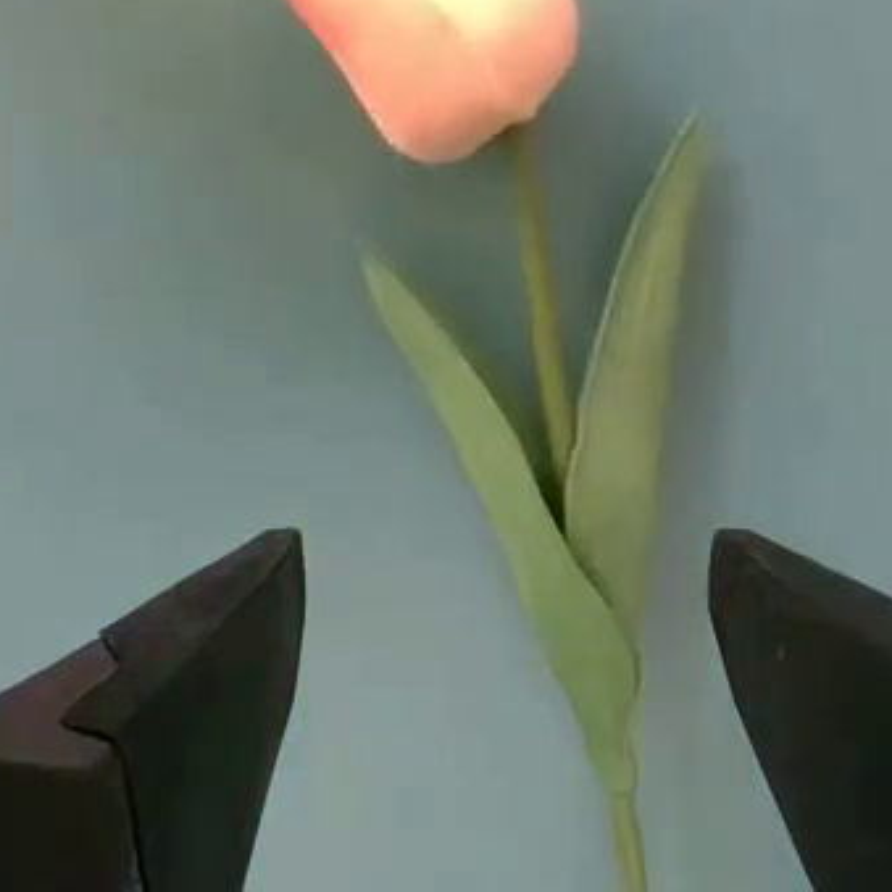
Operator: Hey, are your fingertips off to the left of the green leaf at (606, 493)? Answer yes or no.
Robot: yes
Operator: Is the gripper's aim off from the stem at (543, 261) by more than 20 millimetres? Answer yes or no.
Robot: yes
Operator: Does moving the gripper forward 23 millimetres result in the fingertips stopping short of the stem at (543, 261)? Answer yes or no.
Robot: yes
